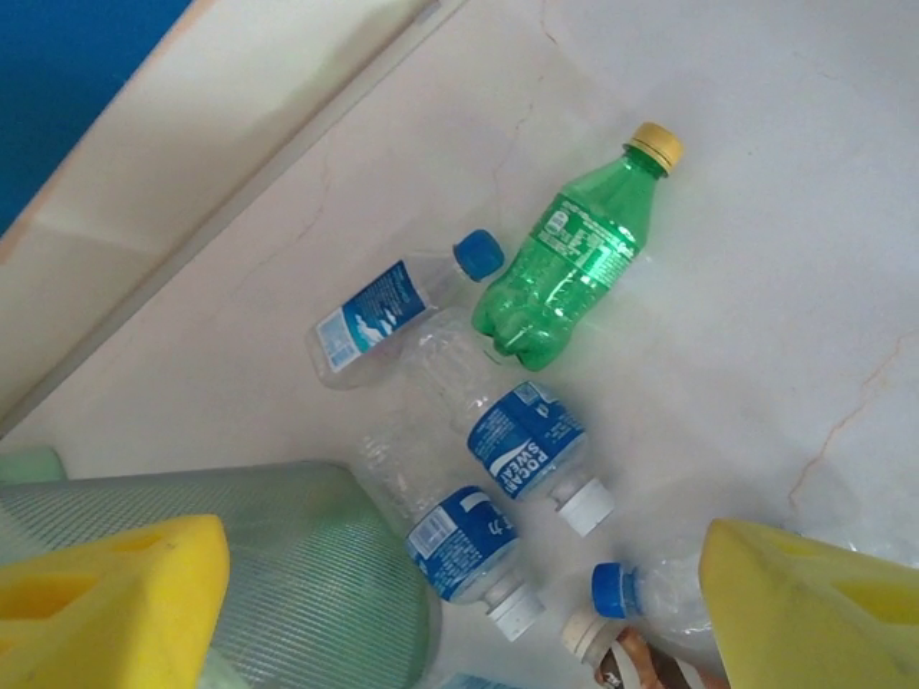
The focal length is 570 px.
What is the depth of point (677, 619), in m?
0.326
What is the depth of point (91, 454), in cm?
63.2
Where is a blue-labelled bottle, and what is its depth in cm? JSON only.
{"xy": [532, 444], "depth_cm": 32.4}
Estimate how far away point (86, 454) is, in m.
0.637
